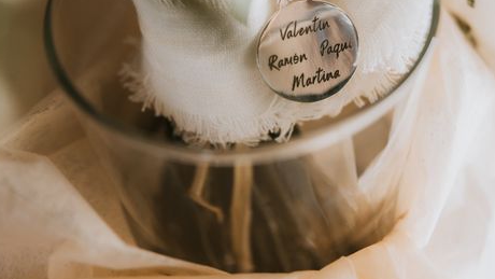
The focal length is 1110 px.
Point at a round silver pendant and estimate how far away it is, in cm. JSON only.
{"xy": [308, 50], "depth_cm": 28.9}
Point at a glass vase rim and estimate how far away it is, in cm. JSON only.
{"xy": [224, 153], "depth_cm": 27.6}
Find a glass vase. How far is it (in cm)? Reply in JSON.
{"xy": [210, 181], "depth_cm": 31.1}
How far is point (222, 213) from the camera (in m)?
0.325
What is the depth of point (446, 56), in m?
0.362
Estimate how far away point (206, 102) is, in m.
0.298
